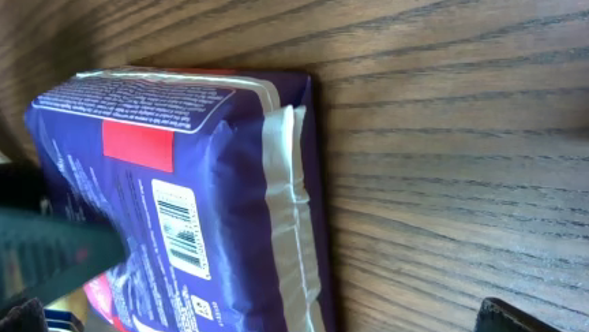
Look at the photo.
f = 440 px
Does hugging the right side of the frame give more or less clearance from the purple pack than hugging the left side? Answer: more
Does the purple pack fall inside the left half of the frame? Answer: yes
